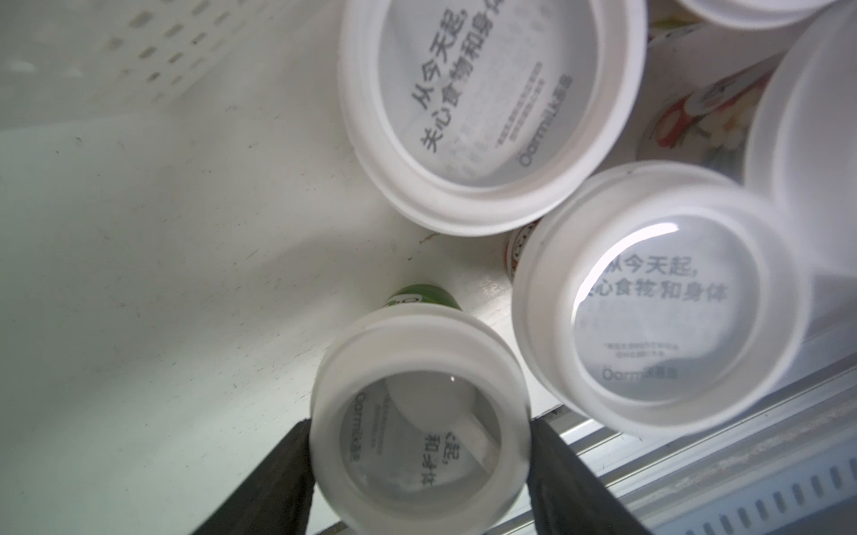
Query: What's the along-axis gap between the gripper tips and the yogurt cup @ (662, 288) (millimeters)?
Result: About 11 mm.
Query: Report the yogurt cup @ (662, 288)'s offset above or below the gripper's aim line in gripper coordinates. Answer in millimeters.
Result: Up by 43 mm.
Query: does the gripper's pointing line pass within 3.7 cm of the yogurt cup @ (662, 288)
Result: Nope.
